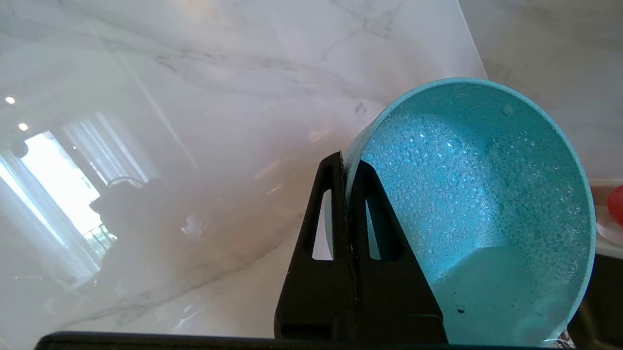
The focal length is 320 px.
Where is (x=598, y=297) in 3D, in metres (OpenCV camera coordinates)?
(0.513, 0.207, 0.562)

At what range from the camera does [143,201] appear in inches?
8.77

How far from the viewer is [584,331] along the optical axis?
57.3 centimetres

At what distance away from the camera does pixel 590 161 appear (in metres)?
0.54

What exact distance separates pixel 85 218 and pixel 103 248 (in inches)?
0.90

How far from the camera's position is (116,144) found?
217 mm

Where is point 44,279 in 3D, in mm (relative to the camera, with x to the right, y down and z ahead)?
(-169, 62, 200)

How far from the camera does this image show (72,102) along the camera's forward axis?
206 millimetres

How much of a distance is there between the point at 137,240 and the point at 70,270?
0.140 feet

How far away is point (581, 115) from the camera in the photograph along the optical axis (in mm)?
517

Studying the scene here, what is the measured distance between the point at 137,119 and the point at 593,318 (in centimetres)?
78.9

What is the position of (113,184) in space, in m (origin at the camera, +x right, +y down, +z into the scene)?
(-0.135, 0.002, 0.216)

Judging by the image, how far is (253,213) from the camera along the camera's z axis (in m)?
0.25

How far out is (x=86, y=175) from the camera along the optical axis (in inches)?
8.24

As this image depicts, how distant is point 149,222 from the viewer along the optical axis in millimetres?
222
